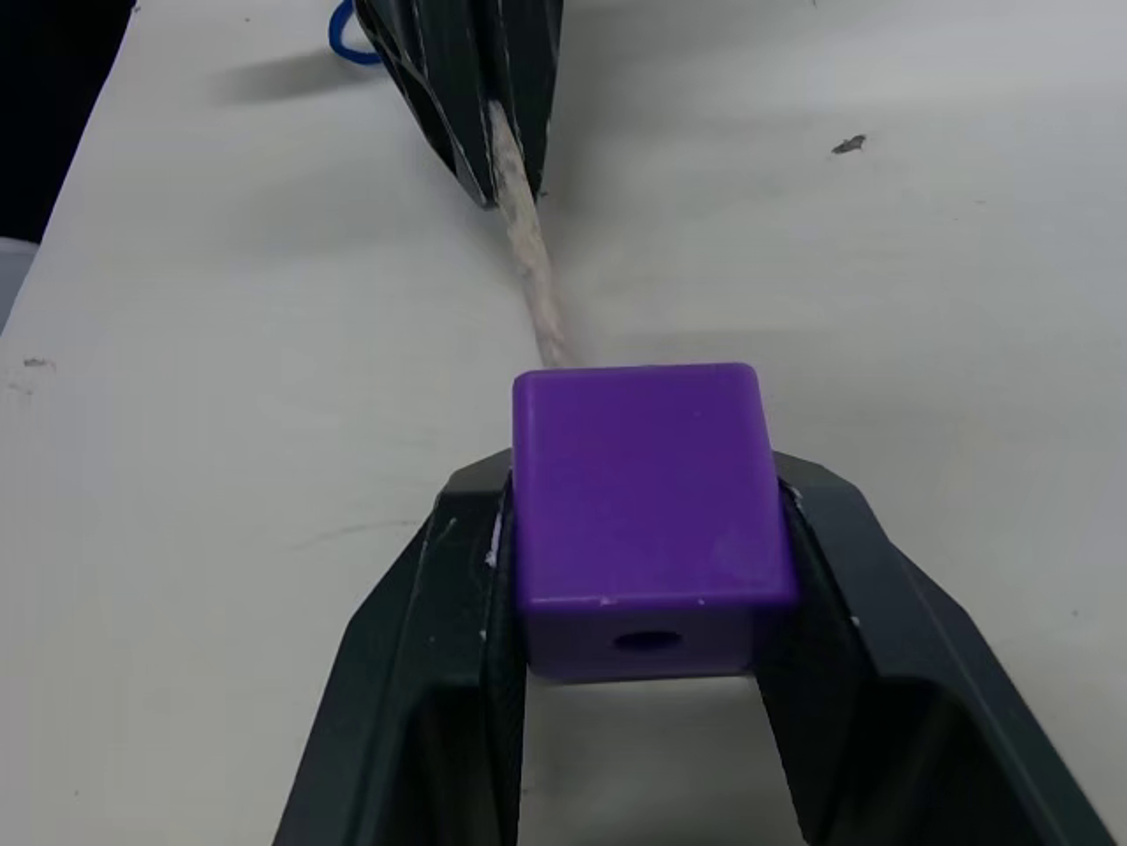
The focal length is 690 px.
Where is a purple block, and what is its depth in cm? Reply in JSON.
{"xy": [655, 571], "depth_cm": 6.9}
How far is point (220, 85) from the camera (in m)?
0.172
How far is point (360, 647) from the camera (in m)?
0.062
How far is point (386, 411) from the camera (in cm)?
11.7
